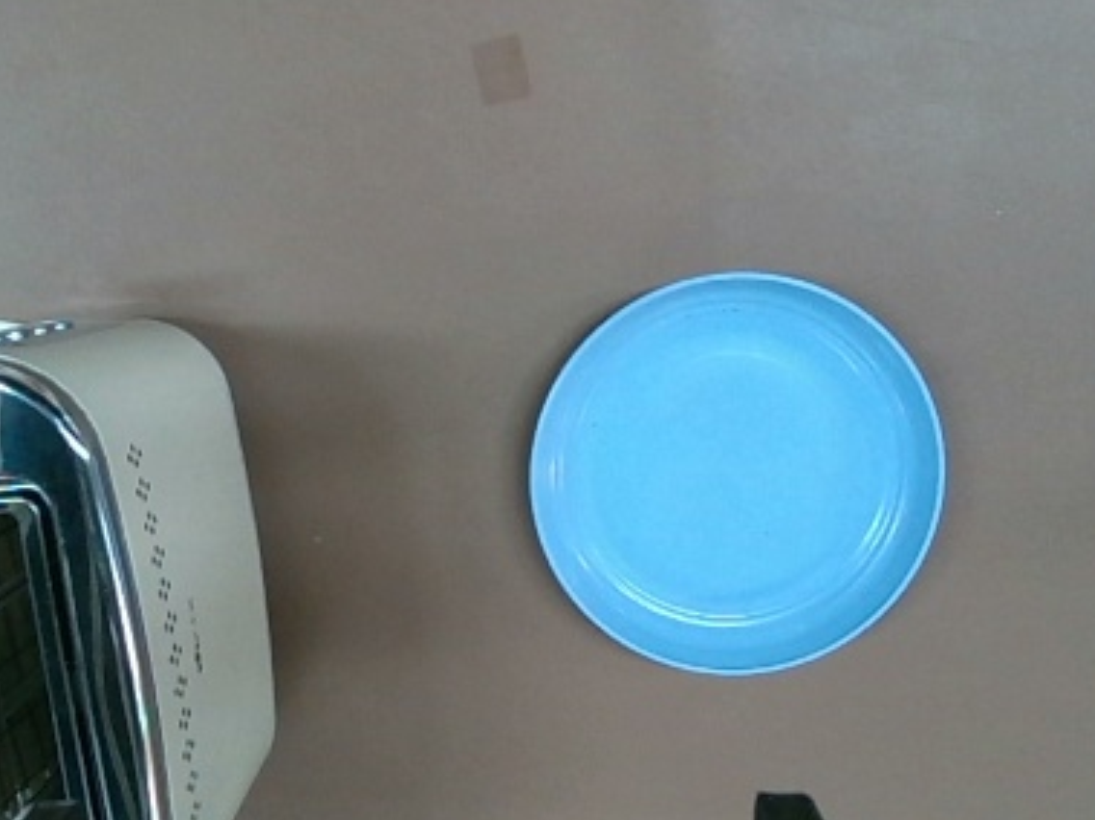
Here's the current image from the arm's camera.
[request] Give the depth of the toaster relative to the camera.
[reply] 15 inches
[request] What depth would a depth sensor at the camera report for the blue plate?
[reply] 22 inches
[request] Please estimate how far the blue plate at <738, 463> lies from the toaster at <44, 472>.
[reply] 13 inches
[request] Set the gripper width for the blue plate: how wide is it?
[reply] 8 inches
